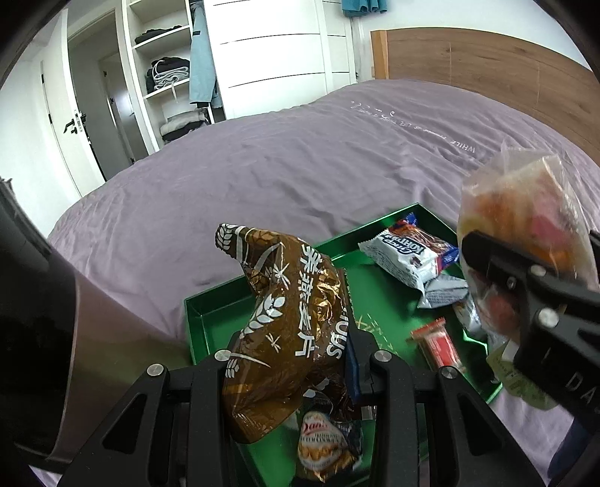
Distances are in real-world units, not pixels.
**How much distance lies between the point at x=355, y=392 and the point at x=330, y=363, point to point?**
2.0 centimetres

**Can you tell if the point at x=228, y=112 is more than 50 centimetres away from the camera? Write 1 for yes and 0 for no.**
1

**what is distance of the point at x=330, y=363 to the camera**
8.2 centimetres

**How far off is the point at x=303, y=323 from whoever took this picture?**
7.4 centimetres

